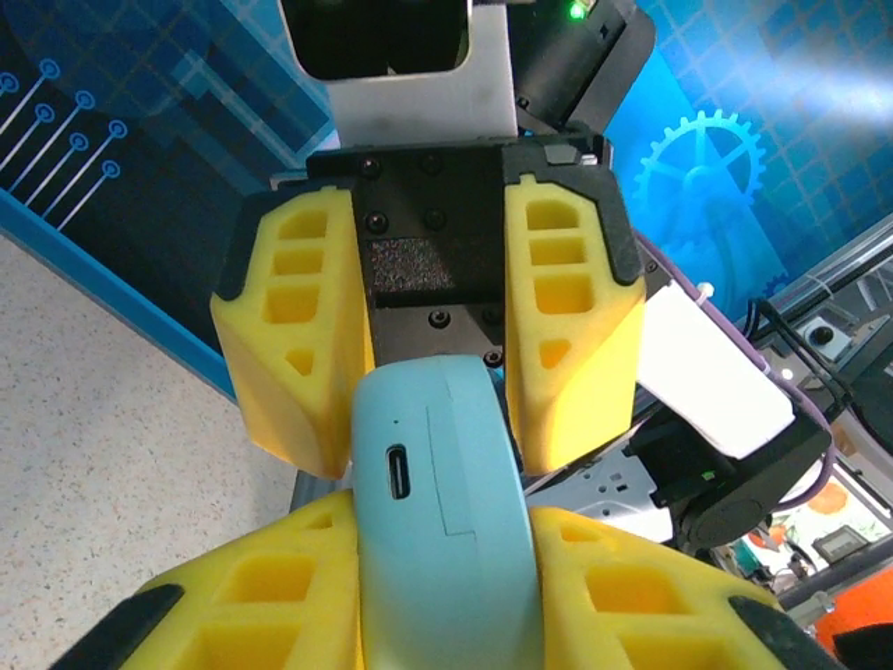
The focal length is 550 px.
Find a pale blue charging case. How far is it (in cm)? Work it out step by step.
Pixel: (448, 559)
Edges: (357, 520), (527, 510)
Span in pixels = sqrt((527 - 357)**2 + (520 - 510)**2) = 170 px
Physical span ~ 2.4 cm
Depth = focal length * physical span / span in pixels = 550 * 2.4 / 170 = 7.8 cm
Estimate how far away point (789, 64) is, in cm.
57.4
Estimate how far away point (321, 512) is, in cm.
8.2
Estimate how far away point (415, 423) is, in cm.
8.2
